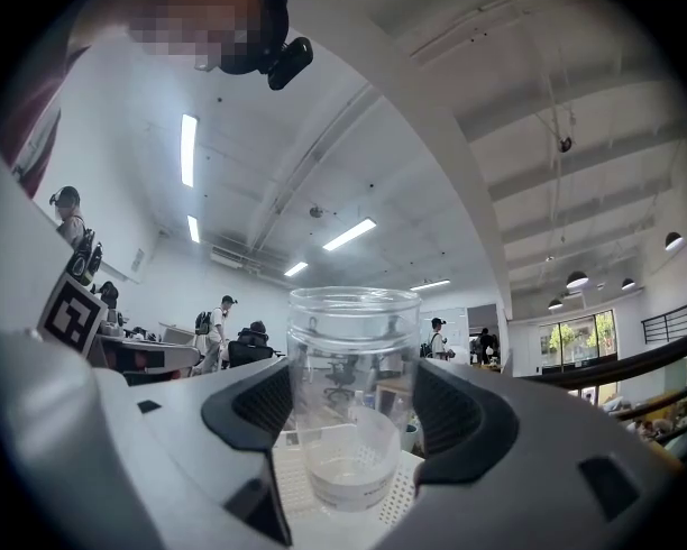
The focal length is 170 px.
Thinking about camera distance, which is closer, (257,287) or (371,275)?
(257,287)

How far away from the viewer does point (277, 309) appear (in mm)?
5391

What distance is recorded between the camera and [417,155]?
6.630ft

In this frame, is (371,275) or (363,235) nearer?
(363,235)

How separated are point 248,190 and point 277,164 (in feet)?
3.06

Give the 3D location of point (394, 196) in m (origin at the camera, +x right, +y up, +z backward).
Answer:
(0.914, 1.420, -2.836)

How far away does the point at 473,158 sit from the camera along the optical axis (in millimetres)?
698

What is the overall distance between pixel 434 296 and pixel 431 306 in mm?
363

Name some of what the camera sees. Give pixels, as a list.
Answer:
- clear cup (351, 386)

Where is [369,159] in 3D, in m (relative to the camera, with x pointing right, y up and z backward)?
(0.373, 1.708, -2.215)

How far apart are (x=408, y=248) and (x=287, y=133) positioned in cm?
365.5

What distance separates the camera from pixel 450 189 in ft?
7.93

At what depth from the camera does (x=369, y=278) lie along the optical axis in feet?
21.11

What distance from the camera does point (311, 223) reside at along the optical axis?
3.80 metres

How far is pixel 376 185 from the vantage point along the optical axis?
265.7cm

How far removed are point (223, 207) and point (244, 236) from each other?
1.11 meters

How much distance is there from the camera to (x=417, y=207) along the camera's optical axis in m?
2.96

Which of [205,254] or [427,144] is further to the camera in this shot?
[205,254]
